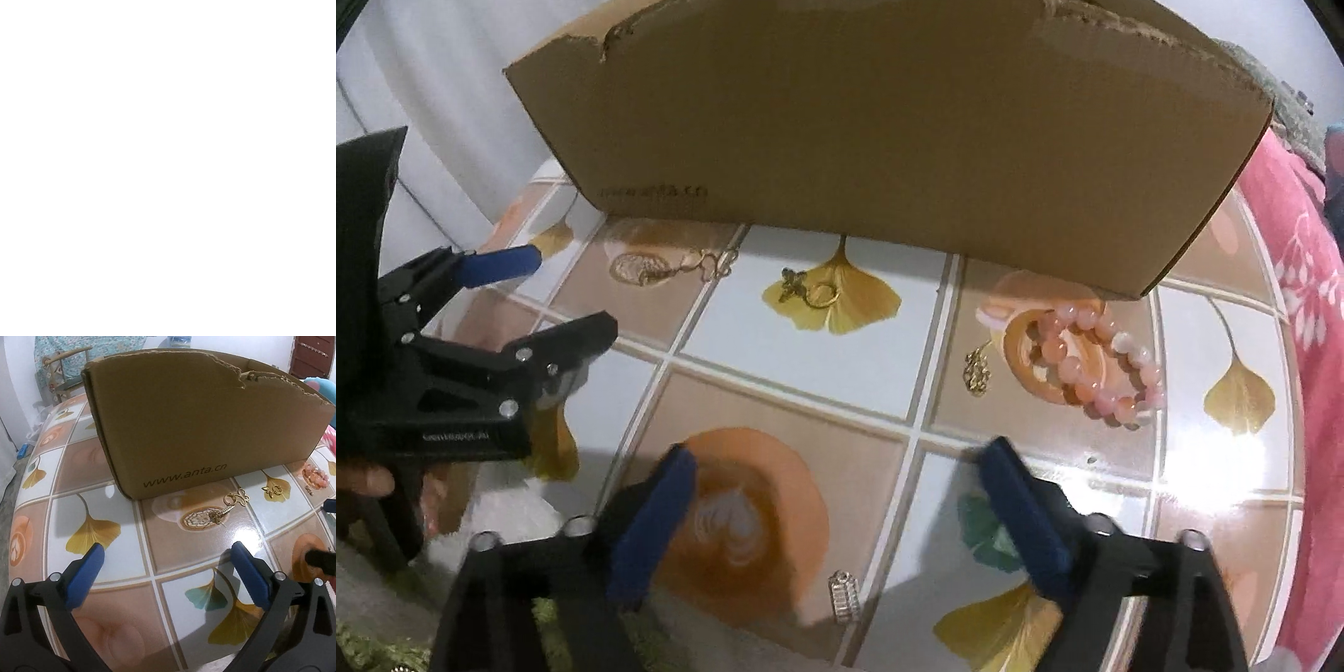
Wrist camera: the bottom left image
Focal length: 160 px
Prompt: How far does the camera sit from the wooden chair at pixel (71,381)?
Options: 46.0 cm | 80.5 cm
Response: 80.5 cm

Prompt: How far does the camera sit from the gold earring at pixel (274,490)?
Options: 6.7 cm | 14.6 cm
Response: 14.6 cm

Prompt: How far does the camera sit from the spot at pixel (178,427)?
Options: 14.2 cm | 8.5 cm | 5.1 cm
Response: 8.5 cm

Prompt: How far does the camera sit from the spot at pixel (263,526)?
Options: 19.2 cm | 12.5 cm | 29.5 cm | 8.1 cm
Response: 12.5 cm

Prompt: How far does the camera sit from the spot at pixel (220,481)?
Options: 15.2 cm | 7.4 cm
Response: 15.2 cm

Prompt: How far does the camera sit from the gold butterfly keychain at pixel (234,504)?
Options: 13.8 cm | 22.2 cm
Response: 13.8 cm

